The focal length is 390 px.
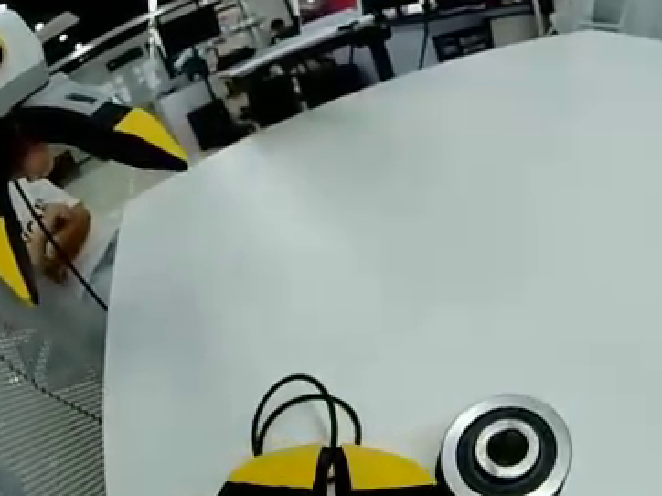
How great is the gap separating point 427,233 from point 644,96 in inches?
14.00

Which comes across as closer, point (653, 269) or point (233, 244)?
point (653, 269)

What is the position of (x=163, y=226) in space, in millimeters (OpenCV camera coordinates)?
(-165, -22, 357)

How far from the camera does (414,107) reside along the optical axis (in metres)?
0.429

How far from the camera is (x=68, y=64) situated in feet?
12.191

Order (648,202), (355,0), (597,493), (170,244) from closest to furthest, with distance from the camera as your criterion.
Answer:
(597,493) → (648,202) → (170,244) → (355,0)

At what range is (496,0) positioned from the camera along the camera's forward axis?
5.943ft

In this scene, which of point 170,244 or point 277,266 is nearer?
point 277,266

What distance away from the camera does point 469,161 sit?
11.11 inches

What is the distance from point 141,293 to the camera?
0.266 m

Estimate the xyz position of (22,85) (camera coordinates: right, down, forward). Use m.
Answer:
(-0.188, -0.100, 0.165)

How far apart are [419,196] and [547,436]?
19.1cm

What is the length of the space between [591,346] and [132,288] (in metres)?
0.302

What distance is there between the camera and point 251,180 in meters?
0.379

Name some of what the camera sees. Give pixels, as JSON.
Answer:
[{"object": "rings", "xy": [297, 412]}]

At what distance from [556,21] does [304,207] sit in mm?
2323

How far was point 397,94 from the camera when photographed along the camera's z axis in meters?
0.494

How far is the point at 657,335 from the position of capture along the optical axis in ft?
0.390
